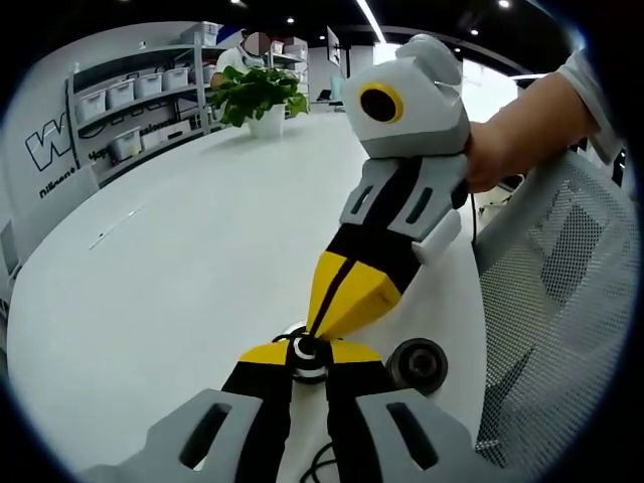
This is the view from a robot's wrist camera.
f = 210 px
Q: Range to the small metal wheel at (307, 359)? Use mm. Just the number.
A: 115
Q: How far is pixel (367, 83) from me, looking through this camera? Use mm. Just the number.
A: 95
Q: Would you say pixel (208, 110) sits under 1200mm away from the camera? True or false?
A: False
